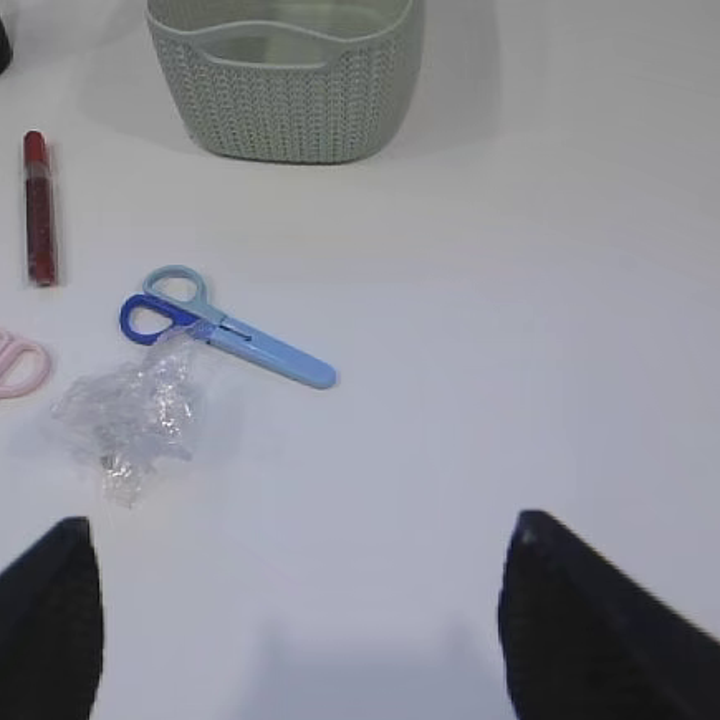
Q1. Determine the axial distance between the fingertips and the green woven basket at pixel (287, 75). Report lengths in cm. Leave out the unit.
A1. 36.8

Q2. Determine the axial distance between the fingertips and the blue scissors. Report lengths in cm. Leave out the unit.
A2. 29.2

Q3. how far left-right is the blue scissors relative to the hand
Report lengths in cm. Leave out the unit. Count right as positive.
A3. -3.1

